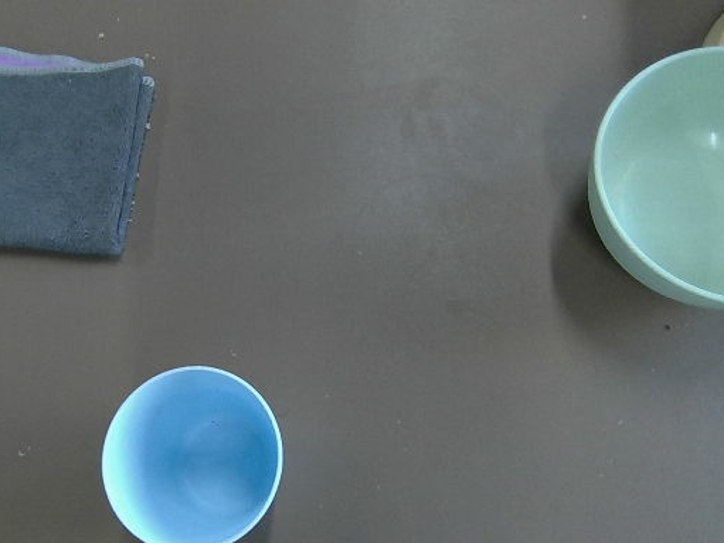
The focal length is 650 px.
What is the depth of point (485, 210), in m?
0.37
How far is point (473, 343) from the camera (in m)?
0.36
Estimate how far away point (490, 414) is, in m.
0.35
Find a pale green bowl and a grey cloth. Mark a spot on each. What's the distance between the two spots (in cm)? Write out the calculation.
Pale green bowl: at (665, 177), depth ≈ 35.6 cm
Grey cloth: at (38, 152), depth ≈ 39.5 cm
Difference across the image ≈ 35.7 cm
Depth difference = 39.5 - 35.6 = 3.9 cm
Straight-line distance = √(difference across the image² + depth difference²) = √(35.7² + 3.9²) = 35.9 cm
